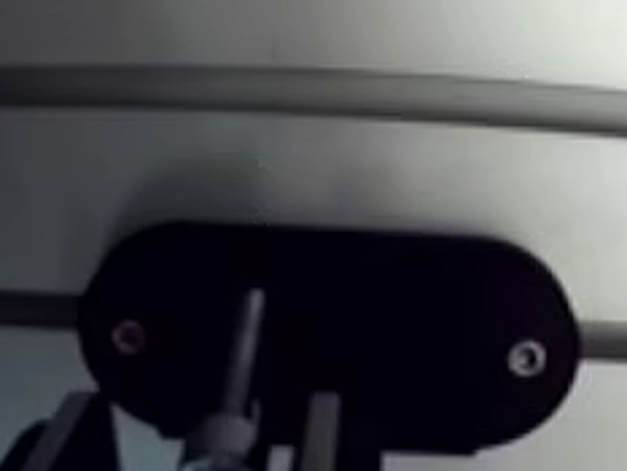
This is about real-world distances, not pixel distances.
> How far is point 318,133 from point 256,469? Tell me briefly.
The distance of point 318,133 from point 256,469 is about 6.9 cm.
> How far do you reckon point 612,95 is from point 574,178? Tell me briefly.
As the crow flies, point 612,95 to point 574,178 is 1.9 cm.
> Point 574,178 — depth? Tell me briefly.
The camera sees point 574,178 at a depth of 20.3 cm.
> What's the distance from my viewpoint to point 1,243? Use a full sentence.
Seen from the camera, point 1,243 lies at a depth of 21.8 cm.
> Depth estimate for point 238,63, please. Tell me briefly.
The distance between the lens and point 238,63 is 20.0 cm.
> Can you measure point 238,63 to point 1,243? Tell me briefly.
Between point 238,63 and point 1,243, the distance is 6.6 cm.
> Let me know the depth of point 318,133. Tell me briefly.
Point 318,133 sits 20.5 cm from the camera.
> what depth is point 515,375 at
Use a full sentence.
From where the picture was taken, point 515,375 is about 20.5 cm away.
